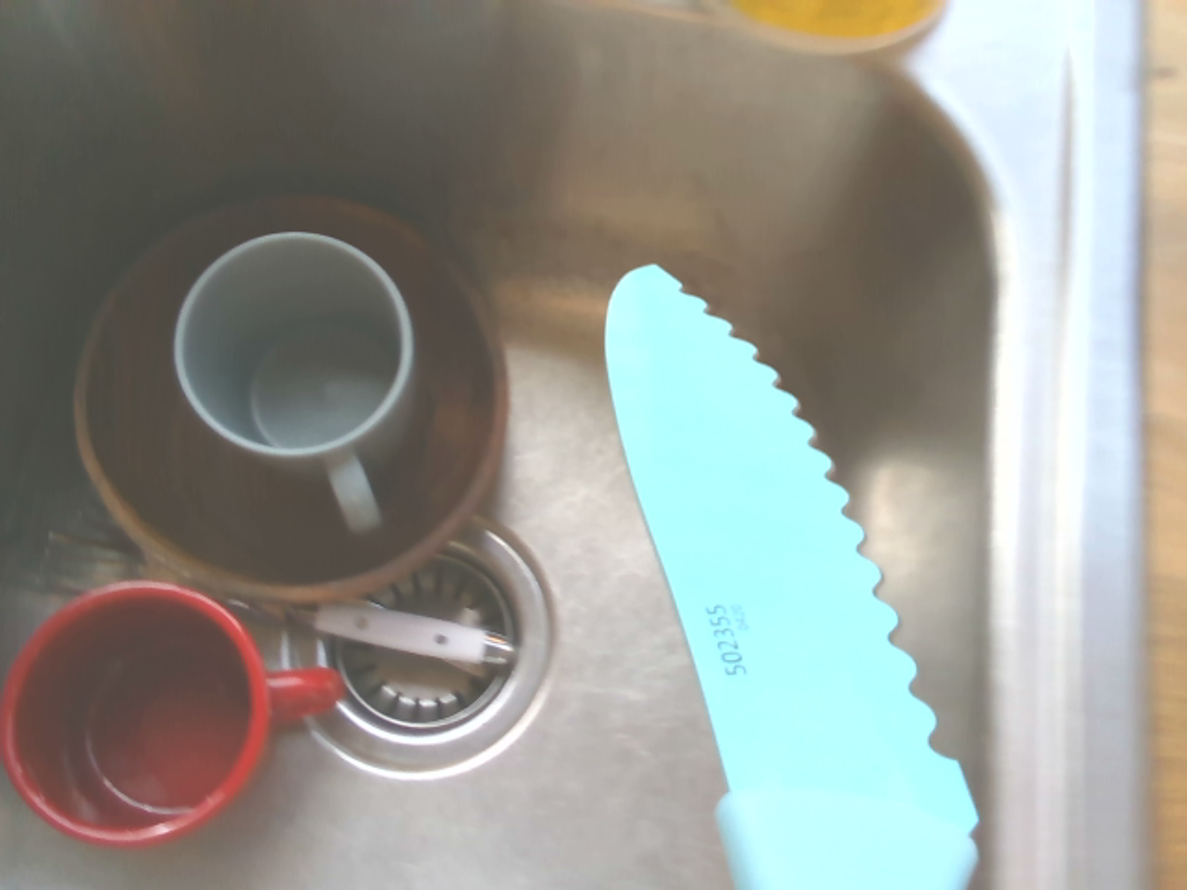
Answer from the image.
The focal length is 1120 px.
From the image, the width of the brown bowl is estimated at 17.3 cm.
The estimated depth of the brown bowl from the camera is 47.8 cm.
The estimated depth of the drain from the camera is 50.5 cm.
